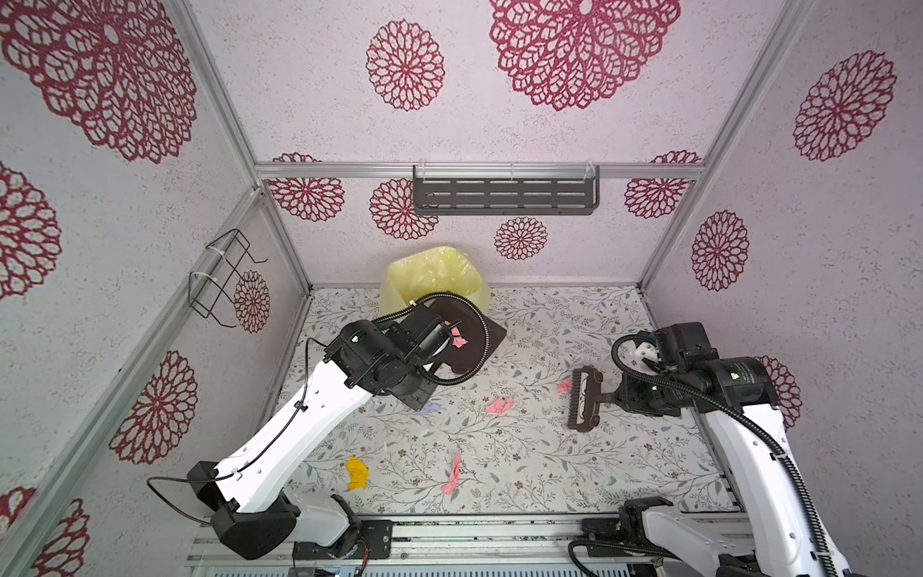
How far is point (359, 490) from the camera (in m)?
0.82
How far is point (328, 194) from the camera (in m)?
1.01
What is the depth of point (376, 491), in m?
0.82
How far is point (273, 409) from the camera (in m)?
0.96
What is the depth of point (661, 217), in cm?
108.4
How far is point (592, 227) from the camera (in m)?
1.11
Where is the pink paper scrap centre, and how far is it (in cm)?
(502, 405), 94.6 cm
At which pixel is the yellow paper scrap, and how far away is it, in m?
(359, 473), 0.834 m
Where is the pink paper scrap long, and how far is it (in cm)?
(449, 489), 81.4 cm
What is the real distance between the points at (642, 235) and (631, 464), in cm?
69.3
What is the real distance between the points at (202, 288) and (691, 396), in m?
0.89
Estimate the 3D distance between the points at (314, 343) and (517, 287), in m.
0.69
